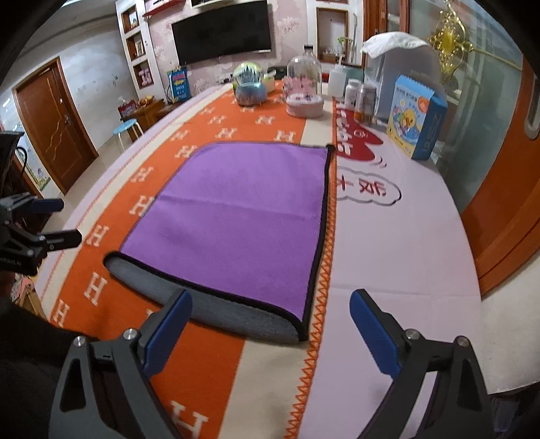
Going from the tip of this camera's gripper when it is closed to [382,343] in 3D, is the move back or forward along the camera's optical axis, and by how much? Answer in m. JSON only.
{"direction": "back", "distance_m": 0.058}

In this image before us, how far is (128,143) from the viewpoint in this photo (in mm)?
2186

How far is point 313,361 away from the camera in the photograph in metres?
0.175

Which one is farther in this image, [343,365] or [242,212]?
[242,212]

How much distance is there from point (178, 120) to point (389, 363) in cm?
76.2

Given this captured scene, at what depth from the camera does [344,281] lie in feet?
0.737

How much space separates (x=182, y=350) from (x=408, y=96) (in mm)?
594

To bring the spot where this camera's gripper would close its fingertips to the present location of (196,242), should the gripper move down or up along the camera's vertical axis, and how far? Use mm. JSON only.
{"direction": "up", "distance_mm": 23}

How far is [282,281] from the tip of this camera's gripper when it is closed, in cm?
9.9

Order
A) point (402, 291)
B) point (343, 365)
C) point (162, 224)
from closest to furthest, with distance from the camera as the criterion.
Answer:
point (343, 365), point (402, 291), point (162, 224)

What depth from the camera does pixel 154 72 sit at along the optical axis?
169.2 centimetres

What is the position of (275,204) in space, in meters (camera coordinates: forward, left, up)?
(0.294, -0.006, 0.040)

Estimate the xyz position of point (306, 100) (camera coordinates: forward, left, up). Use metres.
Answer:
(0.463, -0.093, 0.352)

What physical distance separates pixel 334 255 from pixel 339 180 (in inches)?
5.84

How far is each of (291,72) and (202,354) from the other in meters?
0.606

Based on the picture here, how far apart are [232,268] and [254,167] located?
0.193 m

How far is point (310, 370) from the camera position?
0.554 ft

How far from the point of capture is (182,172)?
367mm

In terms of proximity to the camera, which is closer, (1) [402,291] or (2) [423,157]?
(1) [402,291]

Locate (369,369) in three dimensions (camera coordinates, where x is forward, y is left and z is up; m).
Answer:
(0.162, -0.101, -0.141)

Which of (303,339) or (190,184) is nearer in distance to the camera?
(303,339)

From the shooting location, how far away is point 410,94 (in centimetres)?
29.4

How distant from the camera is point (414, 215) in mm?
276

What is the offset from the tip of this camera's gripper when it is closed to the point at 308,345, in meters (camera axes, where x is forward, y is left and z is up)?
(0.056, -0.036, -0.078)

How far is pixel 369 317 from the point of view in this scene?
3.40 inches

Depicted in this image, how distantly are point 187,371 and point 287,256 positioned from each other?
178 mm

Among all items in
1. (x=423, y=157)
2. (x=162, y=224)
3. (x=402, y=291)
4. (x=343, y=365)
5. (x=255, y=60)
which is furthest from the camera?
(x=255, y=60)
